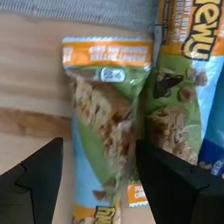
(1) State the gripper-frame displacement from the fingertips to the orange-green bar at (102, 106). A rough figure will do. Spell it out.
Solution: Zero centimetres to the left / three centimetres up / one centimetre back
